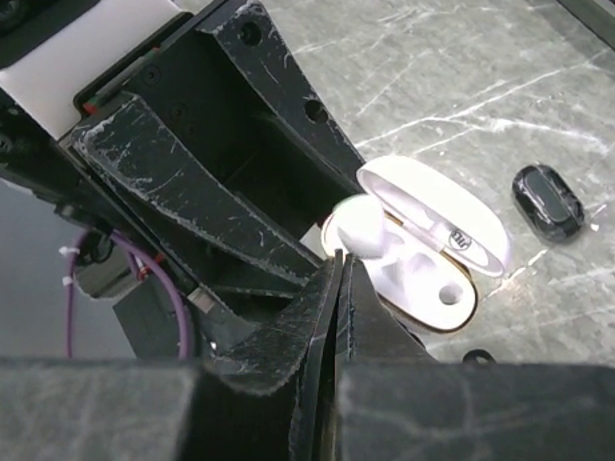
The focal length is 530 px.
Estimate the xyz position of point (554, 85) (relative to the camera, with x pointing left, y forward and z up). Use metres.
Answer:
(-0.223, 0.448, 0.131)

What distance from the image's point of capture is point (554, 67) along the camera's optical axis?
1.487 feet

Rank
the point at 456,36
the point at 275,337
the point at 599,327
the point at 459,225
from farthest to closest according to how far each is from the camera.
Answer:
1. the point at 456,36
2. the point at 599,327
3. the point at 459,225
4. the point at 275,337

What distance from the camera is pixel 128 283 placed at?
1.709 ft

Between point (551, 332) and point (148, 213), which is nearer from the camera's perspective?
point (148, 213)

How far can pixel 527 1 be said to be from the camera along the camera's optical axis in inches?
19.05

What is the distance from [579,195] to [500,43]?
17.0 cm

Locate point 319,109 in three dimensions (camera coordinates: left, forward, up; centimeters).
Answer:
(-0.4, 18.1, 4.2)

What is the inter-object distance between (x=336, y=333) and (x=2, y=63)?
125mm

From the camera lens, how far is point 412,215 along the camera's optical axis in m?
0.159

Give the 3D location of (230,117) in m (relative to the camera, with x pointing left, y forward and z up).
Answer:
(0.027, 0.187, 0.040)

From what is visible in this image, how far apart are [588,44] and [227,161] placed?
0.412 meters

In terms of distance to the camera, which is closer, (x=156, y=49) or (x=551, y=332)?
(x=156, y=49)

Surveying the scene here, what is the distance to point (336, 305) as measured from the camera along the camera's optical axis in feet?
0.357

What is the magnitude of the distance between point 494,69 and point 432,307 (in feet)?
1.270

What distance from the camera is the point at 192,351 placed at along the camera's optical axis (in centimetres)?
46.8

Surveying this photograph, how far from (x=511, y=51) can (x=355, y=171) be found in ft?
1.232

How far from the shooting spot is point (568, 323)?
0.384 metres

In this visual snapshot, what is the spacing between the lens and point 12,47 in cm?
15.0

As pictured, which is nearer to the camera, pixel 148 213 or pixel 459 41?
pixel 148 213

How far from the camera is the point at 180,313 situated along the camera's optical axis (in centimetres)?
47.0

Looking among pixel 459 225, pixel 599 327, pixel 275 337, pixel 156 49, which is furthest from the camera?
pixel 599 327

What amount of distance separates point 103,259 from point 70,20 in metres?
0.412
